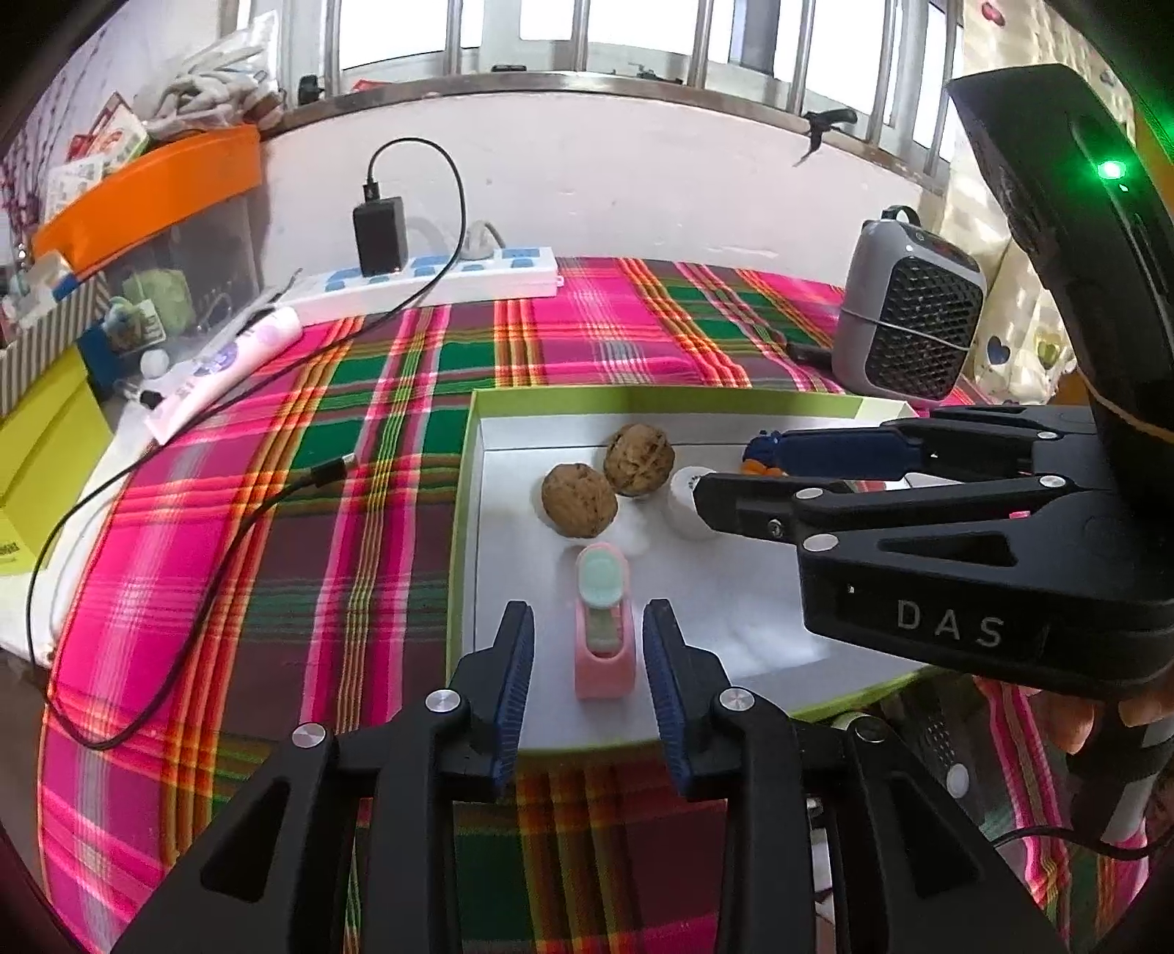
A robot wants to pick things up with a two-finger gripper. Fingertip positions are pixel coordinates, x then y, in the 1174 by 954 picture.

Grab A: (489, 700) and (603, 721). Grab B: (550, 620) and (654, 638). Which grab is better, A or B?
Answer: B

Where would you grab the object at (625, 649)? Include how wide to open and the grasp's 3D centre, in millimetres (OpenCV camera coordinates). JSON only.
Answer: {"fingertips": [[541, 630], [660, 633]], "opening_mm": 40, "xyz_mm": [5, 45, 146]}

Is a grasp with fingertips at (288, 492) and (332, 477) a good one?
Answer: No

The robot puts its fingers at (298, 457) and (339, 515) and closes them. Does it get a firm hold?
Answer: Yes

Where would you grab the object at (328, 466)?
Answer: [[317, 460], [331, 499]]

